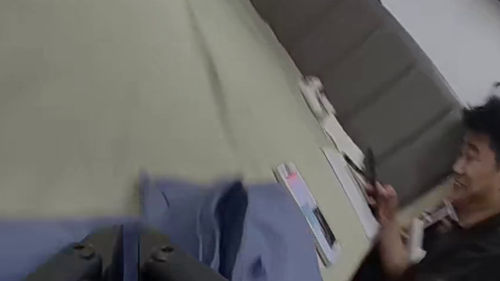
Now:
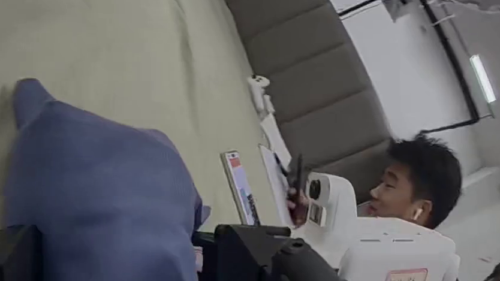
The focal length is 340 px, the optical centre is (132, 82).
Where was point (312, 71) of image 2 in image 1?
[362, 60]
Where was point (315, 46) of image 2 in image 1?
[359, 32]
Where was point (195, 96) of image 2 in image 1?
[234, 121]
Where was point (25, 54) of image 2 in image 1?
[27, 124]
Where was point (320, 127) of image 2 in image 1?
[385, 115]
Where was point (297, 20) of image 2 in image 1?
[334, 13]
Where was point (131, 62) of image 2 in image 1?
[149, 104]
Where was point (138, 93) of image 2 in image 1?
[161, 133]
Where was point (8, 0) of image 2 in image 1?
[4, 79]
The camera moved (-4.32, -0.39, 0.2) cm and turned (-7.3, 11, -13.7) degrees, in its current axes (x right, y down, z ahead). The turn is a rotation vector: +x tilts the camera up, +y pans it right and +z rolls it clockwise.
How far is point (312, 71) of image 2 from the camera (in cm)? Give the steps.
Same point in image 1: (362, 60)
Lens distortion: too large to triangulate
Estimated depth: about 97.1 cm
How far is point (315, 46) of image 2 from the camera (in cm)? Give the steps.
Same point in image 1: (359, 32)
Lens distortion: too large to triangulate
Estimated depth: about 98.3 cm
